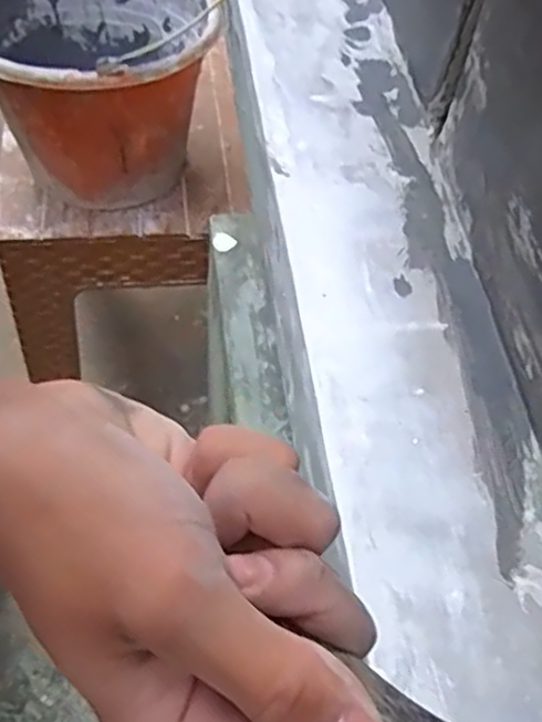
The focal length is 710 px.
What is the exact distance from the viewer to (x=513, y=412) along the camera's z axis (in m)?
0.30

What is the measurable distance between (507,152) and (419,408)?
11.6cm

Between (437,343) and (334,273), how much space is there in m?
0.06

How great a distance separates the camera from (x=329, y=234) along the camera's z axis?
0.35 m

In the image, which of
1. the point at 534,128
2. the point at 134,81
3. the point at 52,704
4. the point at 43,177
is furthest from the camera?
the point at 52,704

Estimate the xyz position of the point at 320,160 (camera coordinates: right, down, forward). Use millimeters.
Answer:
(26, -103, 376)

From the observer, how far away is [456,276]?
1.124ft

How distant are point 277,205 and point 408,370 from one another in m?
0.11

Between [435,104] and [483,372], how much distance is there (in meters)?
0.16

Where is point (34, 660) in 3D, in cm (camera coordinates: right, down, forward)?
(-33.1, 42.1, 99.0)

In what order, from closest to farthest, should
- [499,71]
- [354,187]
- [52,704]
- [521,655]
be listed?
[521,655]
[499,71]
[354,187]
[52,704]

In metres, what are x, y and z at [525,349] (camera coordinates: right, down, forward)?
(0.107, -0.004, 0.298)

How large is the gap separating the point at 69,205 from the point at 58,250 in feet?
0.20

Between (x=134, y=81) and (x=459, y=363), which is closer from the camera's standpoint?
(x=459, y=363)

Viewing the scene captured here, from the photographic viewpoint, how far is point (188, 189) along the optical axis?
90.3cm

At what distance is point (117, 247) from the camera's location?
0.87 m

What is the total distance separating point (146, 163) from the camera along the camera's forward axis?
86.7 centimetres

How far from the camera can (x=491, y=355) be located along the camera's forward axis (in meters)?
0.32

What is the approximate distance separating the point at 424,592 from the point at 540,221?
0.15m

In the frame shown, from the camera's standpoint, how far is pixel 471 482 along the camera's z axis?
28.1 centimetres

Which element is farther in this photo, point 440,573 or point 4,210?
point 4,210

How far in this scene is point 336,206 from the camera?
0.36m

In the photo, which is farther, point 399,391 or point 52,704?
point 52,704
